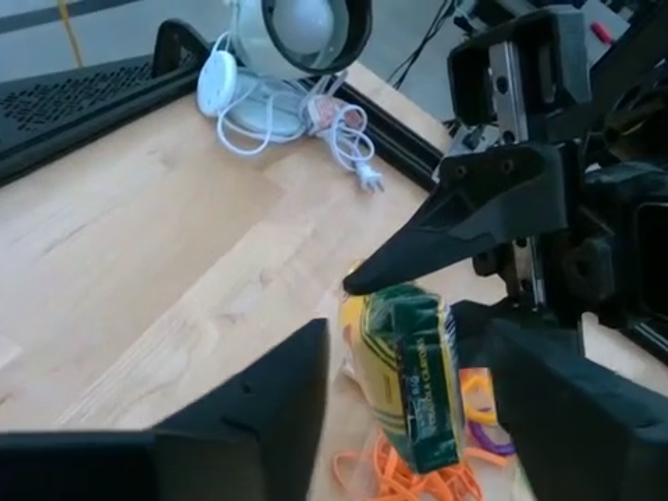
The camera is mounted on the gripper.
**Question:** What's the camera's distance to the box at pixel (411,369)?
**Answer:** approx. 119 millimetres

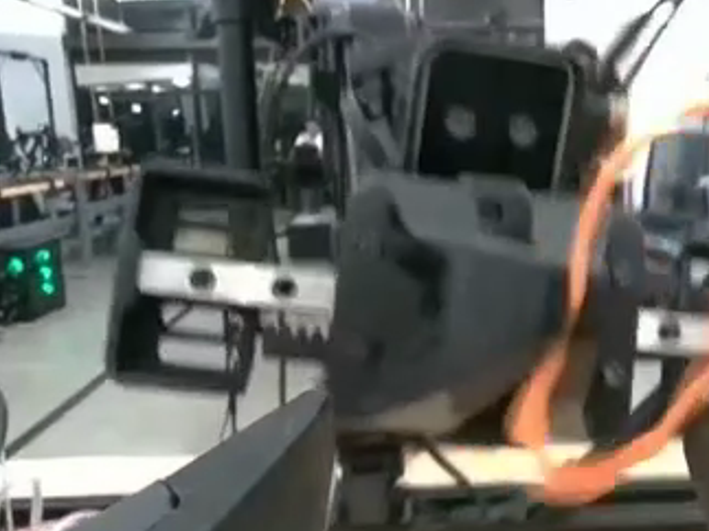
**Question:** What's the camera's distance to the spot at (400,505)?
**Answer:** approx. 573 millimetres

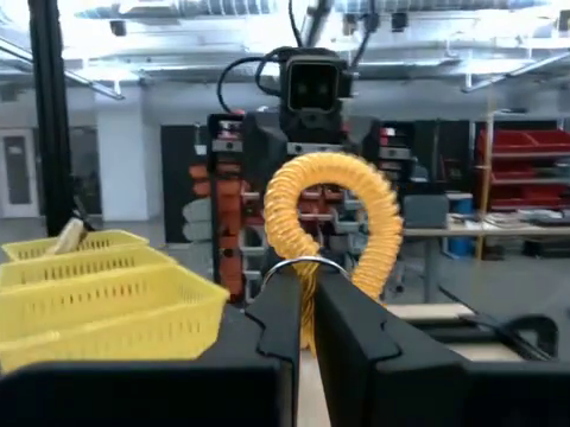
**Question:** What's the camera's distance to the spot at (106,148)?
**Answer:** approx. 4920 millimetres

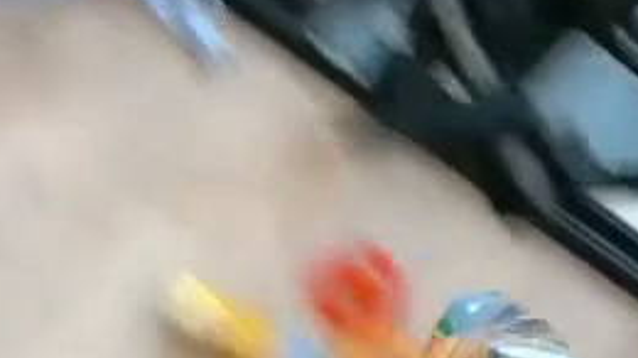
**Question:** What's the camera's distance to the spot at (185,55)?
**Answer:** approx. 635 millimetres

